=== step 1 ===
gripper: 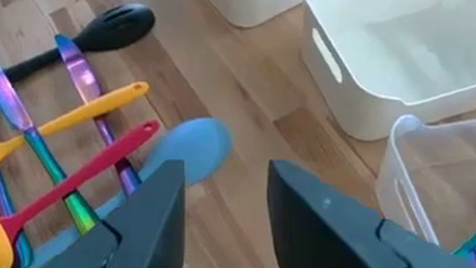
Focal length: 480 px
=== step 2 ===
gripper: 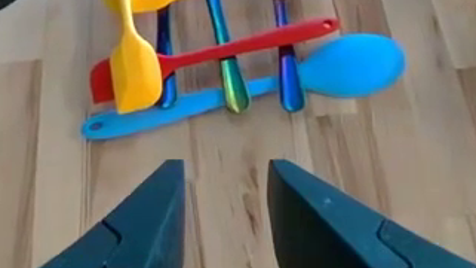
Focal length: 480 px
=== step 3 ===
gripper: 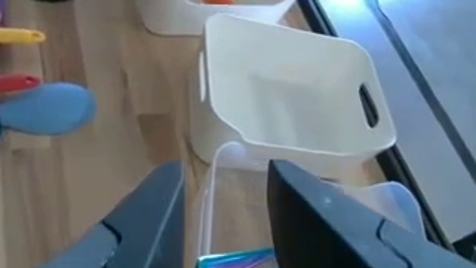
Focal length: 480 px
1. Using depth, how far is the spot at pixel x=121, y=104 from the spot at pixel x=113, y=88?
0.8 inches
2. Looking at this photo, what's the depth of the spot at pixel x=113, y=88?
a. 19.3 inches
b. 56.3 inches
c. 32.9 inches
a.
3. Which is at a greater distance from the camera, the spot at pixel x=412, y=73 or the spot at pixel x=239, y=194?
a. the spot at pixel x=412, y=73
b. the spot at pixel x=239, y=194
a.
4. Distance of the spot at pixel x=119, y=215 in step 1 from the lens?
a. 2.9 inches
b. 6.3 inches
a.
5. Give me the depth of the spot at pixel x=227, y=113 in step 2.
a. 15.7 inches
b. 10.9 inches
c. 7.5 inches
a.
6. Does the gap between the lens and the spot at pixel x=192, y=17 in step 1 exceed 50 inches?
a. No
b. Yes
a.
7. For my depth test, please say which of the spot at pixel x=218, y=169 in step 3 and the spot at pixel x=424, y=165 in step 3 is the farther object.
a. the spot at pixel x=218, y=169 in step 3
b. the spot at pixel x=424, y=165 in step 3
b.
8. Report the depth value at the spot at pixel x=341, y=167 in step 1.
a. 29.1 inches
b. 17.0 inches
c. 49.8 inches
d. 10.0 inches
b.
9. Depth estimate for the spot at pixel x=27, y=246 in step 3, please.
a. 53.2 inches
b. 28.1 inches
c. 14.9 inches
c.
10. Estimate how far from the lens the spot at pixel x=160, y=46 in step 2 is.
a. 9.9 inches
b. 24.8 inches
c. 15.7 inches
c.
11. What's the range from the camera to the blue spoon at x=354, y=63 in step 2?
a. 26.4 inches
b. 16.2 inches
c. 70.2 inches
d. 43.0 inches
b.
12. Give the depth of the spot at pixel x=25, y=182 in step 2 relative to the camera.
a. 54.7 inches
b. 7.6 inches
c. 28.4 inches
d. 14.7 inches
d.
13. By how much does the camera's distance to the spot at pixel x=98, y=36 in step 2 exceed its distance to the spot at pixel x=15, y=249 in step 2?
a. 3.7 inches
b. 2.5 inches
b.
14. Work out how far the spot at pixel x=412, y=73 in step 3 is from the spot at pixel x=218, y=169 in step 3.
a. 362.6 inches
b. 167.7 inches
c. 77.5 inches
c.
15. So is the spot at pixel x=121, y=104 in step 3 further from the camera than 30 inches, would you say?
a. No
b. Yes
a.
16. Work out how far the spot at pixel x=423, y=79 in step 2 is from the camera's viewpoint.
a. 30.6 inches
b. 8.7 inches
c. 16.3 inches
c.
